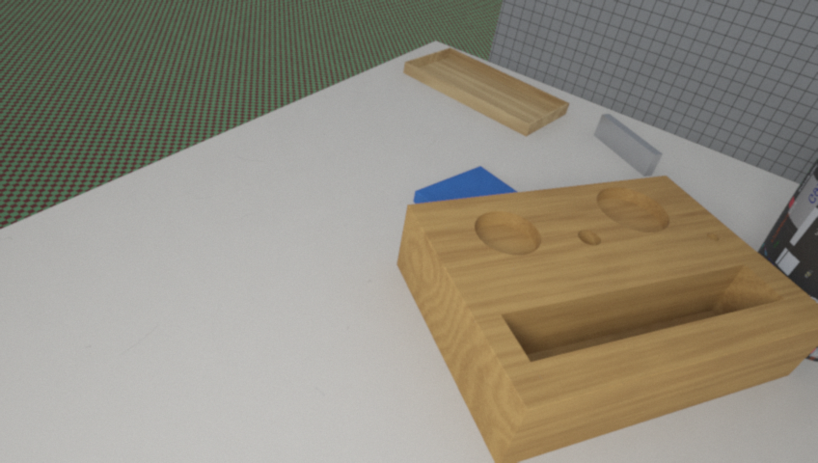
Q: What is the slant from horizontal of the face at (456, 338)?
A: about 90 degrees
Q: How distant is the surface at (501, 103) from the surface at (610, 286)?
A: about 33.5 centimeters
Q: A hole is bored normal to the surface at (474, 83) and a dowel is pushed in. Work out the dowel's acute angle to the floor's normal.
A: about 0 degrees
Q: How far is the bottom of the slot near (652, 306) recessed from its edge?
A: about 4.5 centimeters
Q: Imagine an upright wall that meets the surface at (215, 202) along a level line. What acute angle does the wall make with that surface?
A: about 90 degrees
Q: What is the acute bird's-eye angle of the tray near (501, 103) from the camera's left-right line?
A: about 42 degrees
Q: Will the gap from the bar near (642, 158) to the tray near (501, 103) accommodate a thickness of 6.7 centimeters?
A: no
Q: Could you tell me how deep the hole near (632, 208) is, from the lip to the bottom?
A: about 1.0 centimeters
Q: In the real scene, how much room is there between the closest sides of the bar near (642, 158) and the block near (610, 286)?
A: about 9.0 centimeters
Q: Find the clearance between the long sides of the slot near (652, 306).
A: about 3.1 centimeters
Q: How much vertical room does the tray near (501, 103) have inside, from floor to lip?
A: about 1.2 centimeters
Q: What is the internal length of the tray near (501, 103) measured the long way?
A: about 16.6 centimeters
